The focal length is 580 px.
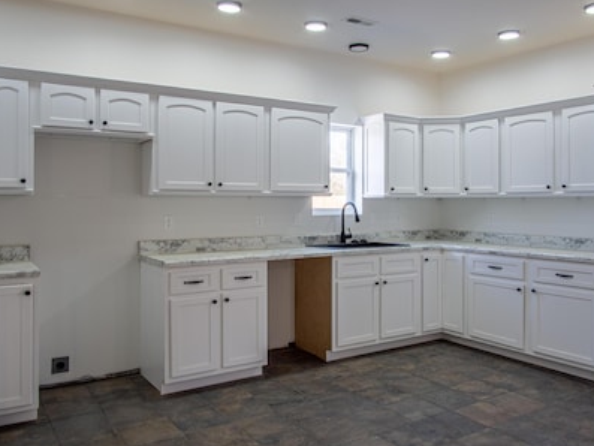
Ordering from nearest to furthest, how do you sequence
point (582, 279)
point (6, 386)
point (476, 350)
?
point (6, 386) < point (582, 279) < point (476, 350)

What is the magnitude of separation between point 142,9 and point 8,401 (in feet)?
9.09

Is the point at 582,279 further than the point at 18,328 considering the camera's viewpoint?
Yes

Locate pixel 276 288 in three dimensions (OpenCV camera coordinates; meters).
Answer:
(-0.18, 0.58, 5.13)

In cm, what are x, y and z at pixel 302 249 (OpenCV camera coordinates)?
(5, 22, 478)

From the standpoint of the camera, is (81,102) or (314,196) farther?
(314,196)

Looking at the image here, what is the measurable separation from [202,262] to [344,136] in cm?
227

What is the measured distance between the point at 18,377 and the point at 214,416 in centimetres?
115

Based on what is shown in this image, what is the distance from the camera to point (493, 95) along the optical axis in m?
5.60

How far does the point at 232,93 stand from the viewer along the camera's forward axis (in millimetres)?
4751

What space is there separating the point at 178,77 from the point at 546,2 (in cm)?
274

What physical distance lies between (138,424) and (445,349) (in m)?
2.76

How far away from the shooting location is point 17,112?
374 centimetres

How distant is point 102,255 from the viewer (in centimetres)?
430

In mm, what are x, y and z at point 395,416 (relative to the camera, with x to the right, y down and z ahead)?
(603, 1183, 3458)

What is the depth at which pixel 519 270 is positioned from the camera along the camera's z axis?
177 inches

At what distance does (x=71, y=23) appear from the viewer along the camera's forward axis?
13.9ft

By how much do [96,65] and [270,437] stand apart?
9.44 feet

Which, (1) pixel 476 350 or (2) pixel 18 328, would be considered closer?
(2) pixel 18 328

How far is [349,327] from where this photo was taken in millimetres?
4727

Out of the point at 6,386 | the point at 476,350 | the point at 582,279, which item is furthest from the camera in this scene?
the point at 476,350

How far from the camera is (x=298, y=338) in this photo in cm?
515

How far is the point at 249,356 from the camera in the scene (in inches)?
166
